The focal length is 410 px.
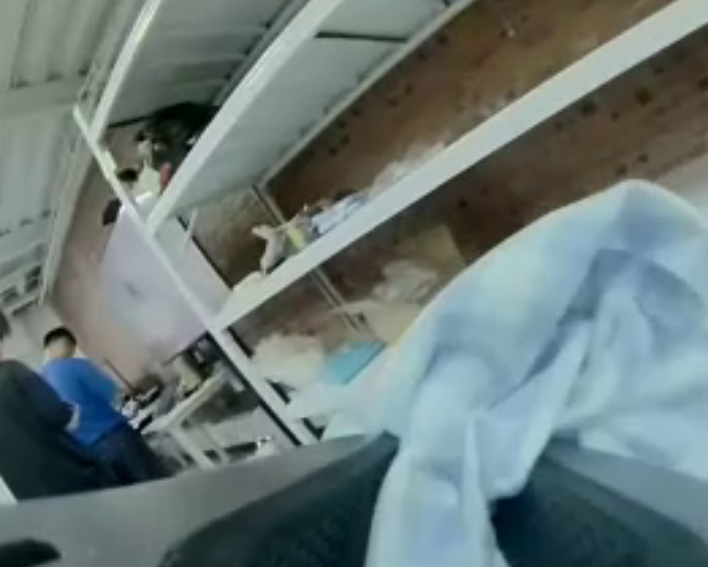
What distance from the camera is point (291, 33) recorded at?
0.804 m

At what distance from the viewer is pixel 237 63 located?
164.4cm

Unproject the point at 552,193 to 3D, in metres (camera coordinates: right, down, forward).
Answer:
(0.685, -0.311, 1.293)

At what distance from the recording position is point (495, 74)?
120.5 cm

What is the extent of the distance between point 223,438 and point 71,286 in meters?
2.342

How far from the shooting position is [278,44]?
32.83 inches

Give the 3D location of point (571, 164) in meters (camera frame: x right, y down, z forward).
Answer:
(0.720, -0.400, 1.207)

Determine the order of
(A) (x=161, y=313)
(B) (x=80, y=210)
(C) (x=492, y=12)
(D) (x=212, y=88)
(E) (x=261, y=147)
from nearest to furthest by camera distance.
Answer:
(C) (x=492, y=12) → (E) (x=261, y=147) → (D) (x=212, y=88) → (A) (x=161, y=313) → (B) (x=80, y=210)

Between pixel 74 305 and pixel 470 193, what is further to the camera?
pixel 74 305

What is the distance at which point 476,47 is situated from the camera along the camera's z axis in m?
1.193

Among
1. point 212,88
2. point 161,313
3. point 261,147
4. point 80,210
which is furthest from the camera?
point 80,210

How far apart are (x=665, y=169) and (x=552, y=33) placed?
0.585 m

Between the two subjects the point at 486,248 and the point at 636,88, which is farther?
the point at 486,248

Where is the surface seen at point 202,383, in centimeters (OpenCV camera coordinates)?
(-98.8, 64.7, 267.1)

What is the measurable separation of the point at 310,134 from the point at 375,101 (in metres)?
0.289

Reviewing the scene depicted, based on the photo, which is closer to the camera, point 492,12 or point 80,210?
point 492,12

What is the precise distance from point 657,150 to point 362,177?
1132 millimetres

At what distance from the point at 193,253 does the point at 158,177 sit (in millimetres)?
410

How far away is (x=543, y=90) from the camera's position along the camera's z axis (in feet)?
1.961

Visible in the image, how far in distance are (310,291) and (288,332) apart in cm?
37.8

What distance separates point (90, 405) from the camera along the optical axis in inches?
91.74

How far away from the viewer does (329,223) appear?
3.568 ft

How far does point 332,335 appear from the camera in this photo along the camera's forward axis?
7.240 ft
